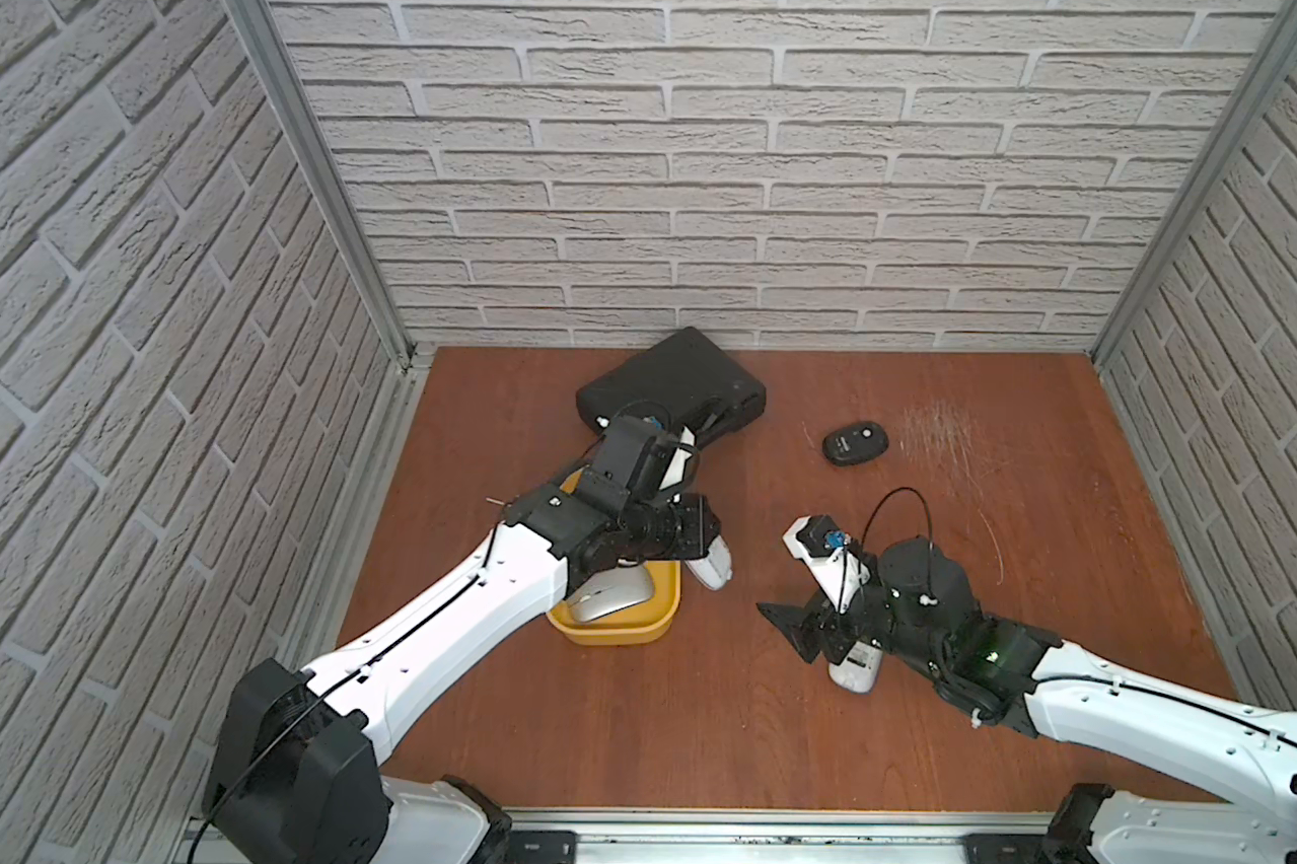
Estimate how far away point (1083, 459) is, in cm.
110.7
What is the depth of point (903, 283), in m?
1.17
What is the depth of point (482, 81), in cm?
91.7
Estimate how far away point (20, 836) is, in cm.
58.7
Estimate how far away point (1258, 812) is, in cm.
46.5
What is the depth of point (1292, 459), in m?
0.86
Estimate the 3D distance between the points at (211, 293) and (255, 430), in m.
0.17
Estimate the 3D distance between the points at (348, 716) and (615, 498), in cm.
25.4
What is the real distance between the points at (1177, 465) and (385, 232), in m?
1.22
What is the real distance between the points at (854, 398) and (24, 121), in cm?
98.7
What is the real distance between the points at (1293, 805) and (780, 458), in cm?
73.0
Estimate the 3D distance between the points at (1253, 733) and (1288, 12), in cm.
81.9
